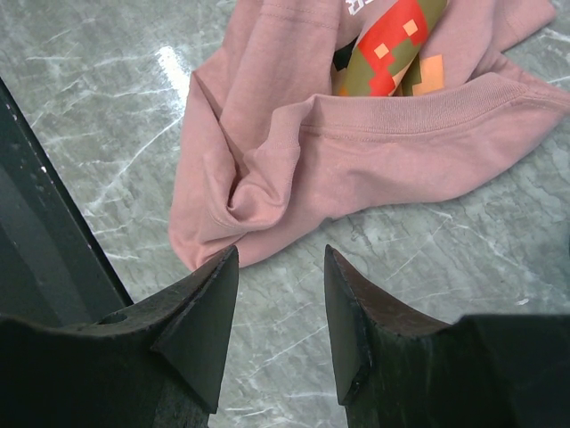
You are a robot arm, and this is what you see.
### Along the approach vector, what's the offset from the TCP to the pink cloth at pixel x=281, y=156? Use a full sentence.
In the pointing direction, the distance still to close between the jaws and the pink cloth at pixel x=281, y=156 is 3 in.

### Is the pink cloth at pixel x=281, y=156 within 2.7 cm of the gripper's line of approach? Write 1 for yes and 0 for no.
1

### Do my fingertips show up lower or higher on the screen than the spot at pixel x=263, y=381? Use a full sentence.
In the image, the fingertips appear higher than the spot at pixel x=263, y=381.

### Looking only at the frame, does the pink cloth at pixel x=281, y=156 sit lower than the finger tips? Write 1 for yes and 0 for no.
0.

